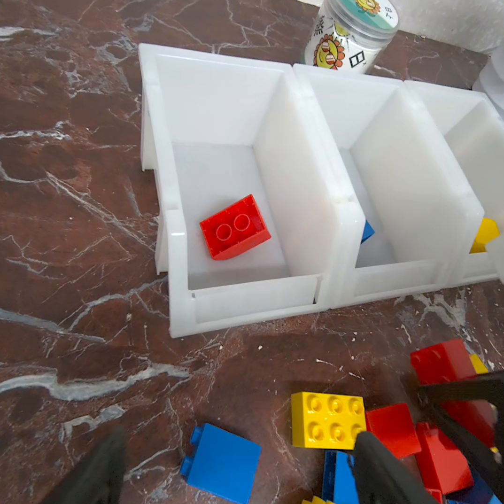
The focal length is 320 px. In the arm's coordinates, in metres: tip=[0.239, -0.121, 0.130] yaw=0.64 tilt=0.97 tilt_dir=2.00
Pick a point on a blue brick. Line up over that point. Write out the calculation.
Blue brick: at (219, 469)
Spot straight below the gripper: (177, 448)
Offset right in the image ≈ 0.024 m
Offset up in the image ≈ -0.011 m
Image right, in the arm's axes = (cos(yaw), sin(yaw)) = (cos(0.64), sin(0.64)) = (0.802, 0.597)
Image up, in the arm's axes = (-sin(yaw), cos(yaw)) = (-0.597, 0.802)
Move = offset right × image right + offset up × image up = 0.024 × (0.802, 0.597) + (-0.011) × (-0.597, 0.802) = (0.026, 0.006) m
Goal = tip + move = (0.239, -0.121) + (0.026, 0.006) = (0.265, -0.115) m
Length of the move = √(0.026² + 0.006²) = 0.027 m
Lined up before moving (within 0.02 m)? 0.027 ≥ 0.02, so no
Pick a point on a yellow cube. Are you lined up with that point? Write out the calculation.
Yellow cube: at (329, 417)
Spot straight below the gripper: (177, 448)
Offset right in the image ≈ 0.099 m
Offset up in the image ≈ 0.016 m
Image right, in the arm's axes = (cos(yaw), sin(yaw)) = (cos(0.64), sin(0.64)) = (0.802, 0.597)
Image up, in the arm's axes = (-sin(yaw), cos(yaw)) = (-0.597, 0.802)
Move = offset right × image right + offset up × image up = 0.099 × (0.802, 0.597) + 0.016 × (-0.597, 0.802) = (0.070, 0.072) m
Goal = tip + move = (0.239, -0.121) + (0.070, 0.072) = (0.309, -0.049) m
Length of the move = √(0.070² + 0.072²) = 0.100 m
Lined up (within 0.02 m)? 0.100 ≥ 0.02, so no
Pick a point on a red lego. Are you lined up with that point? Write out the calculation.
Red lego: at (235, 231)
Spot straight below the gripper: (177, 448)
Offset right in the image ≈ 0.031 m
Offset up in the image ≈ 0.140 m
Image right, in the arm's axes = (cos(yaw), sin(yaw)) = (cos(0.64), sin(0.64)) = (0.802, 0.597)
Image up, in the arm's axes = (-sin(yaw), cos(yaw)) = (-0.597, 0.802)
Move = offset right × image right + offset up × image up = 0.031 × (0.802, 0.597) + 0.140 × (-0.597, 0.802) = (-0.059, 0.131) m
Goal = tip + move = (0.239, -0.121) + (-0.059, 0.131) = (0.180, 0.010) m
Length of the move = √((-0.059)² + 0.131²) = 0.144 m
Lined up (within 0.02 m)? 0.144 ≥ 0.02, so no
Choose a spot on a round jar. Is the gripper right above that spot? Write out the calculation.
Round jar: at (357, 19)
Spot straight below the gripper: (177, 448)
Offset right in the image ≈ 0.137 m
Offset up in the image ≈ 0.348 m
Image right, in the arm's axes = (cos(yaw), sin(yaw)) = (cos(0.64), sin(0.64)) = (0.802, 0.597)
Image up, in the arm's axes = (-sin(yaw), cos(yaw)) = (-0.597, 0.802)
Move = offset right × image right + offset up × image up = 0.137 × (0.802, 0.597) + 0.348 × (-0.597, 0.802) = (-0.098, 0.361) m
Goal = tip + move = (0.239, -0.121) + (-0.098, 0.361) = (0.141, 0.240) m
Length of the move = √((-0.098)² + 0.361²) = 0.374 m
Lined up (within 0.02 m)? 0.374 ≥ 0.02, so no
